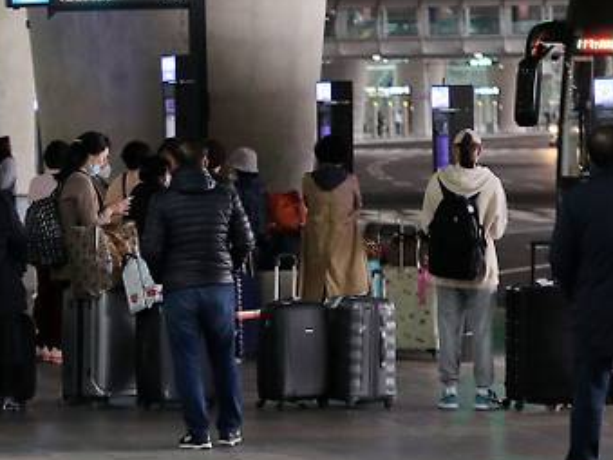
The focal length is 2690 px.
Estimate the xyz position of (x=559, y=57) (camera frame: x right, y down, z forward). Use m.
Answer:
(2.15, -1.47, 22.81)

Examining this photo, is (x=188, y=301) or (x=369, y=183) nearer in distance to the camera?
(x=188, y=301)

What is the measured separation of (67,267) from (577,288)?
252 inches

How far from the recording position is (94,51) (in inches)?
963

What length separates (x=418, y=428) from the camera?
16.0 meters

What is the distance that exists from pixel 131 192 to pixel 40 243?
0.70 meters

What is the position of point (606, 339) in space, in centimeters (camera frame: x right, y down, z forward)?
(138, 50, 1238)

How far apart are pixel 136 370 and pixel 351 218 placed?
107 inches

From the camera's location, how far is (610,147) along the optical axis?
12.5 metres

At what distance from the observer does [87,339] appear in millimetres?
17321

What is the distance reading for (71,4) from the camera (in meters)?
21.2

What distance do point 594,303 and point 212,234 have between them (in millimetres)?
2947

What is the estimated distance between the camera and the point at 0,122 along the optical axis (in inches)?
1710

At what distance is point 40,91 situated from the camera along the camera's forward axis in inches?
989

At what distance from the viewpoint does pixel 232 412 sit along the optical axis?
48.9ft

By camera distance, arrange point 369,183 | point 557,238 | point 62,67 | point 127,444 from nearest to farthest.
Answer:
point 557,238
point 127,444
point 62,67
point 369,183

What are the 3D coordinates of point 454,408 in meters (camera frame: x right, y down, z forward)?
(0.94, 1.13, 17.06)

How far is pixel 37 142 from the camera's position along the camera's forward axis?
150 ft

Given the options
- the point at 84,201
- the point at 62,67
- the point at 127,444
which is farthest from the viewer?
the point at 62,67

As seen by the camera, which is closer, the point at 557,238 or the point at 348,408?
the point at 557,238

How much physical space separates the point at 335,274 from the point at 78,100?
19.5 ft

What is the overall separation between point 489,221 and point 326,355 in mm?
1357
